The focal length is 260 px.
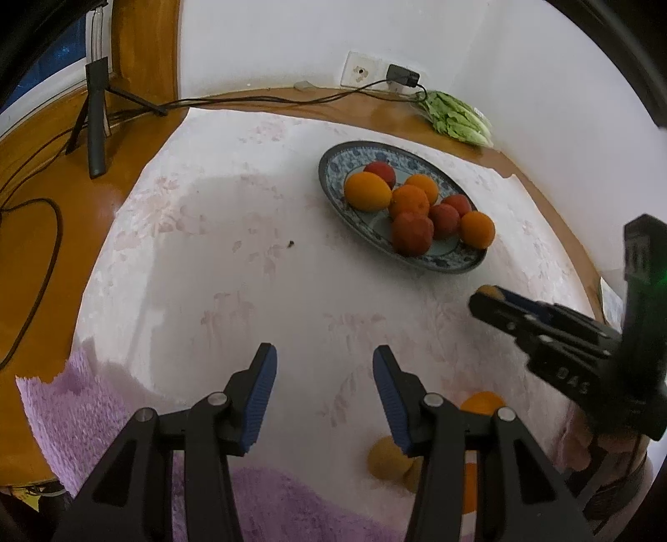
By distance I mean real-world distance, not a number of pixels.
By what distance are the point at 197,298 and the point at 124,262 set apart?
6.7cm

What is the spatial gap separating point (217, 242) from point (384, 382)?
137 mm

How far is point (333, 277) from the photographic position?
0.17m

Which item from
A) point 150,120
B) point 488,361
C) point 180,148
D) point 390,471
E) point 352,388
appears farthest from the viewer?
point 150,120

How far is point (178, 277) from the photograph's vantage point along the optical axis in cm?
14.3

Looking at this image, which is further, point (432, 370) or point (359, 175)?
point (359, 175)

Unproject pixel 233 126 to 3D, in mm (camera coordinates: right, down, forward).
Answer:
(-108, -193, 253)

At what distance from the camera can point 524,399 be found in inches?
5.94

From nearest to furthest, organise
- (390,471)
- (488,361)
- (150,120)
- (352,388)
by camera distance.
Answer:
1. (390,471)
2. (352,388)
3. (488,361)
4. (150,120)

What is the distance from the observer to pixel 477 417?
0.210ft

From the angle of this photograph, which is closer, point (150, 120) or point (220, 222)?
point (220, 222)

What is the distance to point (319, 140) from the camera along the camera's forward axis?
10.58 inches

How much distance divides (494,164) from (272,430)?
2.015 ft

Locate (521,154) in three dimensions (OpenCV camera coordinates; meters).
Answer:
(0.551, -0.363, 0.474)

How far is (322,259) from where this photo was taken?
0.572 ft

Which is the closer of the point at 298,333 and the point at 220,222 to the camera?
the point at 298,333

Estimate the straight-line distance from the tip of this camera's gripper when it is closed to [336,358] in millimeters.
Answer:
15

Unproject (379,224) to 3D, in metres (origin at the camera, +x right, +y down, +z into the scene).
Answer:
(0.046, -0.048, 0.198)

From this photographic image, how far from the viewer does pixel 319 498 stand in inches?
3.86

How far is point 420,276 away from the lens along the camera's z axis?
0.19 metres

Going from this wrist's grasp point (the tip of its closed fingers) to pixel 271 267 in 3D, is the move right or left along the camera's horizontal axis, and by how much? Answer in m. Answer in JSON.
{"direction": "left", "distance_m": 0.033}

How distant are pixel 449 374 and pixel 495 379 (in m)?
0.05

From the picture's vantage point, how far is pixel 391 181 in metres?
0.20

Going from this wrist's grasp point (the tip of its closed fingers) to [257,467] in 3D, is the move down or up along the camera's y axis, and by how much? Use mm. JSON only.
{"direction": "down", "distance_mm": 57}

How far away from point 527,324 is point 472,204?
178 mm

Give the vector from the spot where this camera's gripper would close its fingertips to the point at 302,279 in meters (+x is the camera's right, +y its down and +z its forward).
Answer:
(-0.013, -0.038, 0.032)

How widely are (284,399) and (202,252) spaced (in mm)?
106
